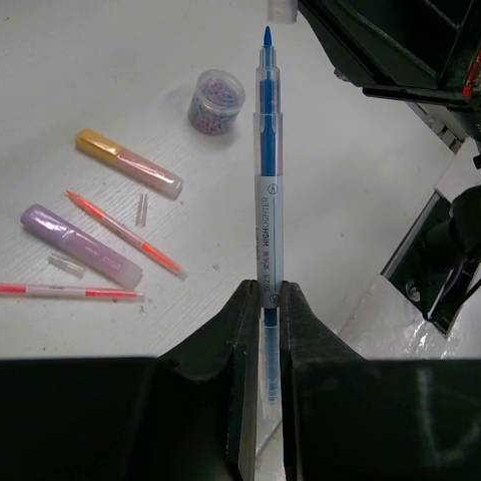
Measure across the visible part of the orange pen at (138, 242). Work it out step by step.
Physical size: about 14.5 cm
Edge pixels: (67, 192), (185, 276)
Apparent size = sqrt((185 - 67)^2 + (276 - 192)^2) = 145 px
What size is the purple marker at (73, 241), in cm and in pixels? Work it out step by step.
Physical size: about 12.0 cm
Edge pixels: (25, 212), (138, 281)
Apparent size = sqrt((138 - 25)^2 + (281 - 212)^2) = 132 px
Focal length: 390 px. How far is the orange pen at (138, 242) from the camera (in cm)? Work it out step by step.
Distance = focal length * physical size / apparent size = 390 * 14.5 / 145 = 39.0 cm
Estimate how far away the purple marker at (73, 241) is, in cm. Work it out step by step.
Distance = focal length * physical size / apparent size = 390 * 12.0 / 132 = 35.5 cm
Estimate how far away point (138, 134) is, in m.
0.452
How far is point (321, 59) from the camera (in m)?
0.633
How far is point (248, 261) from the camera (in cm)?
45.4
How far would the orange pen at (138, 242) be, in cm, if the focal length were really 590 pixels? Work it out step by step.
Distance = focal length * physical size / apparent size = 590 * 14.5 / 145 = 59.0 cm
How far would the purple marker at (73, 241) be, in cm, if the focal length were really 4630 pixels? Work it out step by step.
Distance = focal length * physical size / apparent size = 4630 * 12.0 / 132 = 420.9 cm
